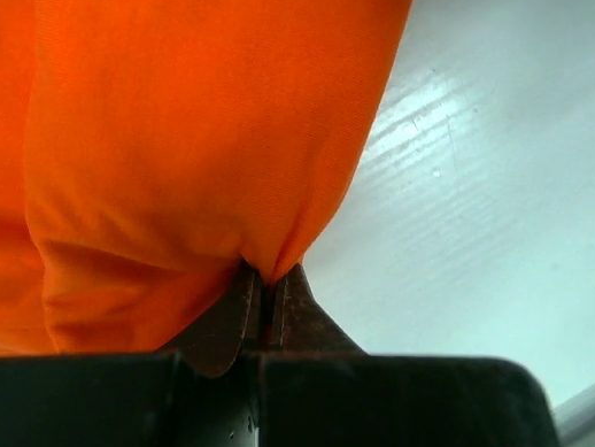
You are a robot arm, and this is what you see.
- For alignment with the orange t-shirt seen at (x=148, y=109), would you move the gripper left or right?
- Left for the orange t-shirt seen at (x=148, y=109).
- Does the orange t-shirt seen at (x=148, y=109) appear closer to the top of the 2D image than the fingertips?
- Yes.
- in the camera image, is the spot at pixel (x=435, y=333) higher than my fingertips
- No.
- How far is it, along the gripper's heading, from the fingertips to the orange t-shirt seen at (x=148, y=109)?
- Looks like 29 mm.
